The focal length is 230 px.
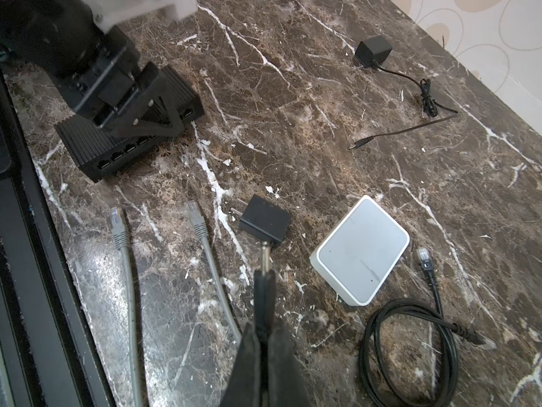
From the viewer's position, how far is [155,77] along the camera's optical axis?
0.19 metres

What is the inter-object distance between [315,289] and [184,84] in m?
0.27

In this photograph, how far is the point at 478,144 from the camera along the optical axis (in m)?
0.38

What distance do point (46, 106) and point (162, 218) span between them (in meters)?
0.21

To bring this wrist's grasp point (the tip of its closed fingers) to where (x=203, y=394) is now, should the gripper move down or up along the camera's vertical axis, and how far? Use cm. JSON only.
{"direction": "down", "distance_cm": 10.7}

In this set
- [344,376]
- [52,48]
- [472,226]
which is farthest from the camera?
[472,226]

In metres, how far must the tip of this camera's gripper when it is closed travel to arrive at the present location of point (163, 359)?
0.17

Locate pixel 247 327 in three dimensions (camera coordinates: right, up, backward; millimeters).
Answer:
(-9, -44, -87)

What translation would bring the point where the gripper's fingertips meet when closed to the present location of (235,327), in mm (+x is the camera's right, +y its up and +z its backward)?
(-31, -60, -123)

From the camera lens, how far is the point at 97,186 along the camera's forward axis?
0.823ft

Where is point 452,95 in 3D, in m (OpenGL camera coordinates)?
(0.326, 0.183, -0.417)

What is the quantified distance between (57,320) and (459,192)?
495mm

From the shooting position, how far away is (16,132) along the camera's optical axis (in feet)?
0.84

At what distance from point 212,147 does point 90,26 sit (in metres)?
0.15

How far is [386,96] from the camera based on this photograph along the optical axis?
386 millimetres

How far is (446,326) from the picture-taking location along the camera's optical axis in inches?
9.51

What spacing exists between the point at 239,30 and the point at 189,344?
0.44 m

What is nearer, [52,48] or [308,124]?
[52,48]

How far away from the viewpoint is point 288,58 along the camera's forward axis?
380 mm

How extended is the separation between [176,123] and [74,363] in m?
0.23

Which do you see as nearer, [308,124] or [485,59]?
[308,124]

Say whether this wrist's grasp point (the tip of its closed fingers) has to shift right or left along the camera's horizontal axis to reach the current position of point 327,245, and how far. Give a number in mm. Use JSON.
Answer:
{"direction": "right", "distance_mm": 63}

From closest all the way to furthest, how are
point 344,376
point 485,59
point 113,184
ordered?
point 344,376
point 113,184
point 485,59

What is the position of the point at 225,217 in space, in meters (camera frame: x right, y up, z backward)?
(-0.052, -0.016, -0.262)

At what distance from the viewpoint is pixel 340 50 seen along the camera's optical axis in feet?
1.35

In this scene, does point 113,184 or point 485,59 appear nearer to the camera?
point 113,184

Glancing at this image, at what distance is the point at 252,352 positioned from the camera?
75 mm
